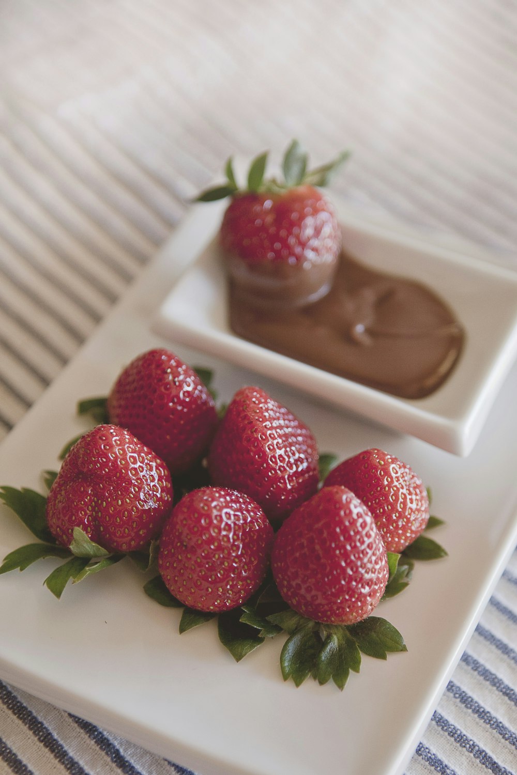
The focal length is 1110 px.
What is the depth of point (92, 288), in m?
0.436
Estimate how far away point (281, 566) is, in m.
0.298
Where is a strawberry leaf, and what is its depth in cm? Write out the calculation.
Pixel: (337, 656)
Endpoints: (335, 685), (340, 626)
Span in the image = √((340 - 335)² + (685 - 626)²) = 59 px
Physical span ≈ 1.6 cm
Distance = focal length · physical span / span in the image = 1110 · 1.6 / 59 = 30.1 cm
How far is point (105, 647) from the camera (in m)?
0.306
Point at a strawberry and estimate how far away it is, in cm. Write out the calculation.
Pixel: (280, 232)
Endpoints: (284, 306), (291, 143)
Span in the image = √((291 - 284)² + (306 - 143)²) = 163 px
Physical span ≈ 5.8 cm
Distance = focal length · physical span / span in the image = 1110 · 5.8 / 163 = 39.5 cm
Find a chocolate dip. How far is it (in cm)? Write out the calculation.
Pixel: (362, 331)
Endpoints: (229, 310), (462, 345)
Span in the image = √((462 - 229)² + (345 - 310)²) = 236 px
Physical span ≈ 8.4 cm
Distance = focal length · physical span / span in the image = 1110 · 8.4 / 236 = 39.5 cm
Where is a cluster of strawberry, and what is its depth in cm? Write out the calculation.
Pixel: (236, 498)
Endpoints: (74, 446), (400, 551)
Span in the image = √((400 - 74)² + (551 - 446)²) = 342 px
Physical span ≈ 9.5 cm
Distance = focal length · physical span / span in the image = 1110 · 9.5 / 342 = 30.8 cm
